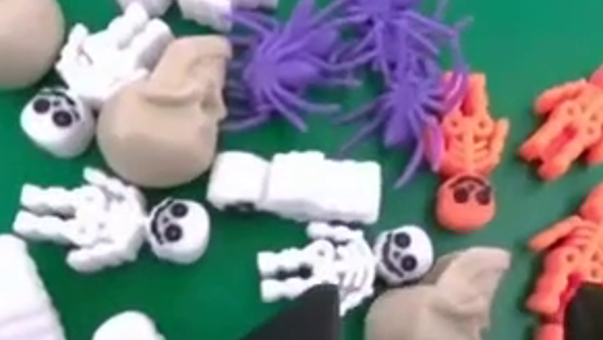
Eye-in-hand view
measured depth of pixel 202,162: 14 cm.
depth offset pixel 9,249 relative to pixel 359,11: -3 cm.
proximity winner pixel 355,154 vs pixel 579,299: Pixel 579,299.
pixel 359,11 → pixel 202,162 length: 5 cm.
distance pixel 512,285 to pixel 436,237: 2 cm.
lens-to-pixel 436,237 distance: 15 cm.
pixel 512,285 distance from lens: 15 cm.
